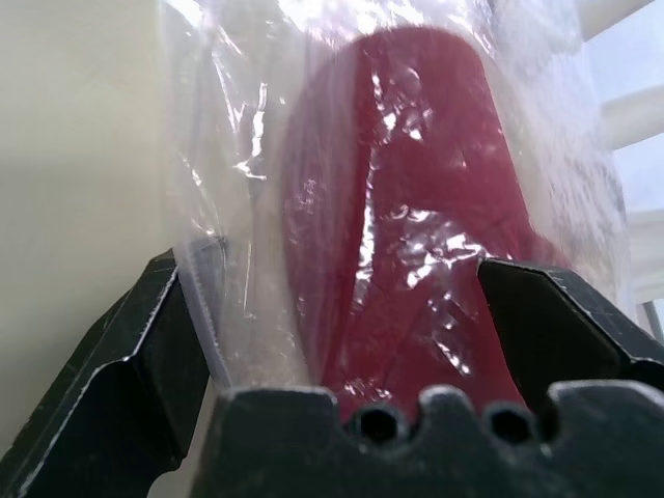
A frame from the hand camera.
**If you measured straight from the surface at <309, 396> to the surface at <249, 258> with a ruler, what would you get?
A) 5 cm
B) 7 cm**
A

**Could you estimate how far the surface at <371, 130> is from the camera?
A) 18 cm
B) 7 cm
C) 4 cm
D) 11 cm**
D

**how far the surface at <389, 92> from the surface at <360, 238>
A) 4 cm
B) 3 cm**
A

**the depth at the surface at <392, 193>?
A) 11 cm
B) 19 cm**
A

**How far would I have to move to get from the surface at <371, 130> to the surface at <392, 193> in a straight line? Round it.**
2 cm.

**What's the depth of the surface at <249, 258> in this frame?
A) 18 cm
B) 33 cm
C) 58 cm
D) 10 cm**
D

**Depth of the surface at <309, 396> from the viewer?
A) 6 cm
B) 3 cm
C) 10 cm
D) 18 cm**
A

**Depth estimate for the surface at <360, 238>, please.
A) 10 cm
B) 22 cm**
A

